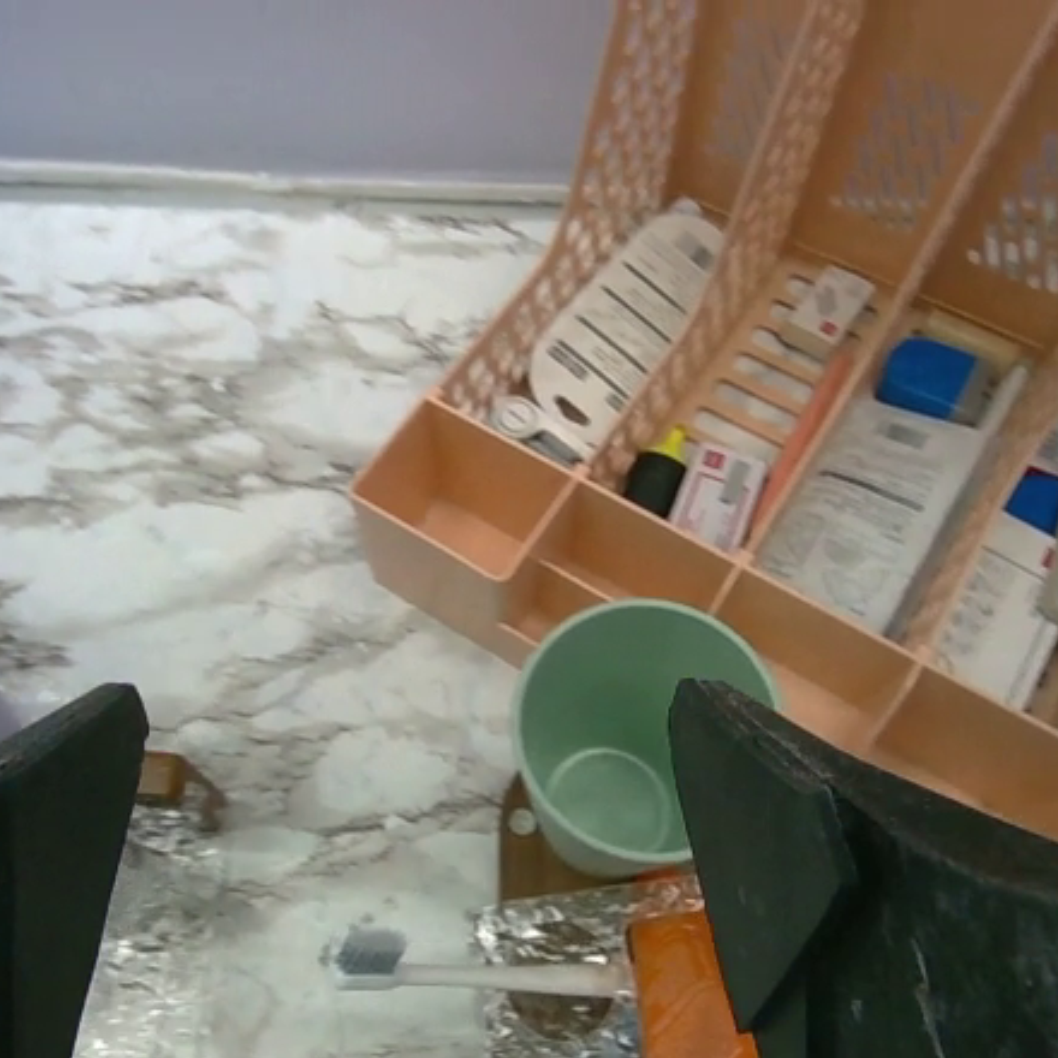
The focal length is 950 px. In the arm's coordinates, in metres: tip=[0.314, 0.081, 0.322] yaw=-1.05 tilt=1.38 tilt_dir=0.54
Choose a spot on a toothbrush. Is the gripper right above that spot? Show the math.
Toothbrush: pixel (482, 970)
Spot straight below the gripper: (472, 950)
Error right in the image ≈ 0.006 m
Error up in the image ≈ -0.021 m
Image right, in the arm's axes = (cos(yaw), sin(yaw)) = (cos(-1.05), sin(-1.05)) = (0.498, -0.867)
Image up, in the arm's axes = (-sin(yaw), cos(yaw)) = (0.867, 0.498)
Move = error right · image right + error up · image up = 0.006 · (0.498, -0.867) + (-0.021) · (0.867, 0.498) = (-0.015, -0.016) m
Target = tip + move = (0.314, 0.081) + (-0.015, -0.016) = (0.299, 0.065) m
Length of the move = √((-0.015)² + (-0.016)²) = 0.022 m
Lined up (within 0.02 m)? 0.022 ≥ 0.02, so no
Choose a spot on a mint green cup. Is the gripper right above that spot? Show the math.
Mint green cup: pixel (636, 765)
Spot straight below the gripper: (472, 950)
Error right in the image ≈ 0.076 m
Error up in the image ≈ 0.072 m
Image right, in the arm's axes = (cos(yaw), sin(yaw)) = (cos(-1.05), sin(-1.05)) = (0.498, -0.867)
Image up, in the arm's axes = (-sin(yaw), cos(yaw)) = (0.867, 0.498)
Move = error right · image right + error up · image up = 0.076 · (0.498, -0.867) + 0.072 · (0.867, 0.498) = (0.100, -0.030) m
Target = tip + move = (0.314, 0.081) + (0.100, -0.030) = (0.414, 0.051) m
Length of the move = √(0.100² + (-0.030)²) = 0.104 m
Lined up (within 0.02 m)? 0.104 ≥ 0.02, so no
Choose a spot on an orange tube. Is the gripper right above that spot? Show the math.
Orange tube: pixel (686, 1042)
Spot straight below the gripper: (472, 950)
Error right in the image ≈ 0.066 m
Error up in the image ≈ -0.044 m
Image right, in the arm's axes = (cos(yaw), sin(yaw)) = (cos(-1.05), sin(-1.05)) = (0.498, -0.867)
Image up, in the arm's axes = (-sin(yaw), cos(yaw)) = (0.867, 0.498)
Move = error right · image right + error up · image up = 0.066 · (0.498, -0.867) + (-0.044) · (0.867, 0.498) = (-0.005, -0.079) m
Target = tip + move = (0.314, 0.081) + (-0.005, -0.079) = (0.309, 0.002) m
Length of the move = √((-0.005)² + (-0.079)²) = 0.079 m
Lined up (within 0.02 m)? 0.079 ≥ 0.02, so no
